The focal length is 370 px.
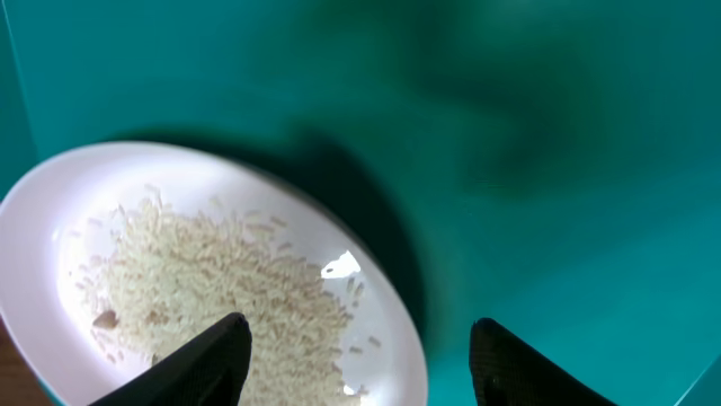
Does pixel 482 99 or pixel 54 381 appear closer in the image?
pixel 482 99

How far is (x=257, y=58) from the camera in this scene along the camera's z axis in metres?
0.118

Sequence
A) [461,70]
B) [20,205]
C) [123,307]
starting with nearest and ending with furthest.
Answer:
[461,70]
[20,205]
[123,307]

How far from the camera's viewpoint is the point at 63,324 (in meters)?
0.176

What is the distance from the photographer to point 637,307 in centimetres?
13.1

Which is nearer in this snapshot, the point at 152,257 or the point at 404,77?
the point at 404,77

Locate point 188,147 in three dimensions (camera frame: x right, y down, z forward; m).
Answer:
(-0.064, -0.021, 0.135)

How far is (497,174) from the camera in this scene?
120mm

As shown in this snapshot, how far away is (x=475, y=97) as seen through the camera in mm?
111

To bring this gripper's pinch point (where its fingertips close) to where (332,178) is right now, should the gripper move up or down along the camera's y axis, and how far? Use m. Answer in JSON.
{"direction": "up", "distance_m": 0.043}

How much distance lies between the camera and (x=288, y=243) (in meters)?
0.138

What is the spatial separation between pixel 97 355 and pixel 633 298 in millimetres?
244

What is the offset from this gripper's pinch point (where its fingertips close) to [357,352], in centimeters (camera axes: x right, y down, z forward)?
(-0.1, 3.0, 6.0)

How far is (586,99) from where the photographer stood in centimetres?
10.6

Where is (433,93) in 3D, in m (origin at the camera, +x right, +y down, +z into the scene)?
(0.022, -0.034, 0.113)

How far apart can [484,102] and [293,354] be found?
125 mm

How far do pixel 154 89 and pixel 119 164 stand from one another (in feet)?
0.098

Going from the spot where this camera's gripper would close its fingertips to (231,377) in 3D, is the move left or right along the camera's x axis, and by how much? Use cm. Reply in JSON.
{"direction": "left", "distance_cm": 2.9}

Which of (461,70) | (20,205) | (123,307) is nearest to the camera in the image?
(461,70)

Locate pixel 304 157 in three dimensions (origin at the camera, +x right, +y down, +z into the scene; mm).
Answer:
(-20, -16, 129)

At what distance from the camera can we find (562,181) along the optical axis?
11.7cm

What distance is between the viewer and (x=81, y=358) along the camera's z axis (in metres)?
0.184

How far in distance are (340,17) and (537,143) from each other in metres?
0.071

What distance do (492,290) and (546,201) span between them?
0.130ft

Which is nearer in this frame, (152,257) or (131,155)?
(131,155)

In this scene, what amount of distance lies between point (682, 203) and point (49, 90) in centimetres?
22.2

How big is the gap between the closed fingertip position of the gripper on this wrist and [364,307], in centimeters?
5.1
